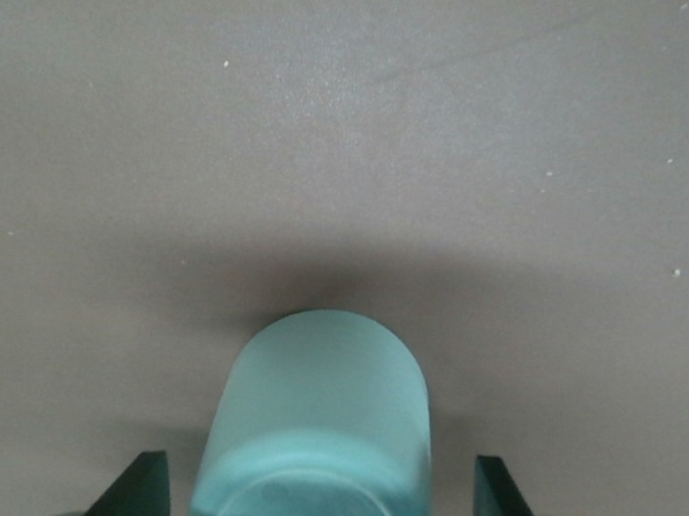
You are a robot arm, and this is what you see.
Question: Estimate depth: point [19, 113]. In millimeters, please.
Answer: 188 mm.

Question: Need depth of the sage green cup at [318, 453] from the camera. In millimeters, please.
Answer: 109 mm.

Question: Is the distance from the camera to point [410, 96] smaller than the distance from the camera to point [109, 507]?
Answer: No.

